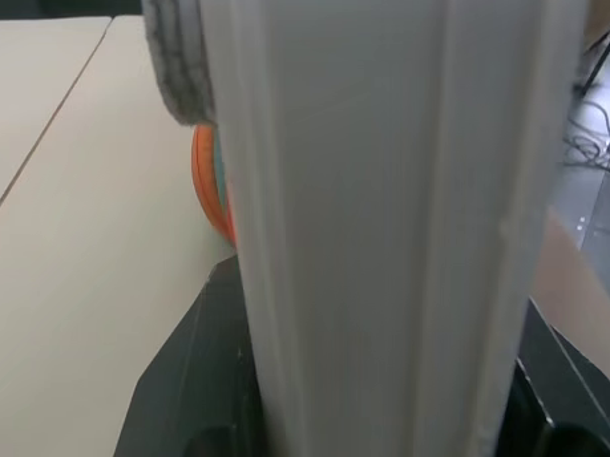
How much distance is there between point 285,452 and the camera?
6.4cm

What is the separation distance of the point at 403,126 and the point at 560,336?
36 millimetres

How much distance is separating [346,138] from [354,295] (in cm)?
1.6

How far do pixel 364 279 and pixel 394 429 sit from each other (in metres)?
0.02

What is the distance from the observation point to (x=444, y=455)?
6.2 centimetres

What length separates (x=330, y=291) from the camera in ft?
0.18

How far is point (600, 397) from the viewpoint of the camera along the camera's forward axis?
60 mm

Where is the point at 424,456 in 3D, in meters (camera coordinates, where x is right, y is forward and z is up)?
(0.014, 0.062, -0.027)

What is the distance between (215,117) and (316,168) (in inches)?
0.52

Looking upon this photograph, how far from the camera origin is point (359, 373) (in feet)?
0.19

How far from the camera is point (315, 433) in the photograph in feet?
0.20

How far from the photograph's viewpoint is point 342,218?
0.06 m

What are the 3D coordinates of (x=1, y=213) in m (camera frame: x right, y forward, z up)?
(-0.208, 0.350, 0.011)

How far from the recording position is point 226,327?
2.63 inches

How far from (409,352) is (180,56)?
4.0cm

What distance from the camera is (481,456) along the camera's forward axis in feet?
0.20

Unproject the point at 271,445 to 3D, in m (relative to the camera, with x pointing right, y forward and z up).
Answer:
(-0.004, 0.065, -0.027)

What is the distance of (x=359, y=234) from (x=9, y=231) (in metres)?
0.35
